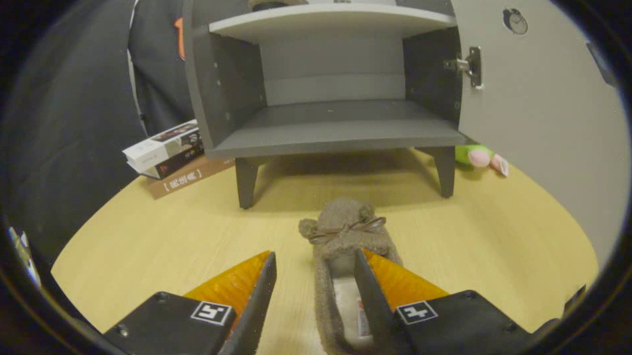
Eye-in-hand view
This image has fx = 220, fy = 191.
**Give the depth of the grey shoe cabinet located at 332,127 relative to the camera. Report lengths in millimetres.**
295 mm

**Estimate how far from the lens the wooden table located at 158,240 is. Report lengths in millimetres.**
279 mm

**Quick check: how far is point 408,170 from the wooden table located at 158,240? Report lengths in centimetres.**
50.2 cm

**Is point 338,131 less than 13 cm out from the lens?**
no

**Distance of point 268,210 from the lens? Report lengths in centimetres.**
35.2 cm

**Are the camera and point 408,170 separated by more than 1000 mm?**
no

